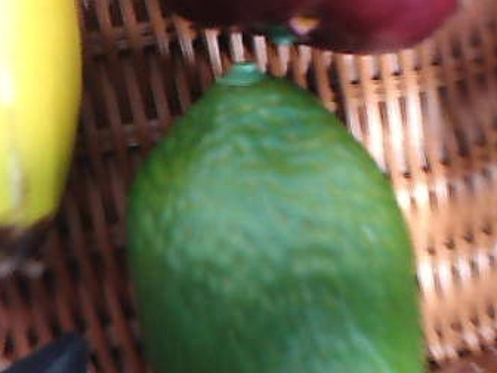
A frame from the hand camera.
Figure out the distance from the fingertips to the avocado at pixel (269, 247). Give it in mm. 27 millimetres.
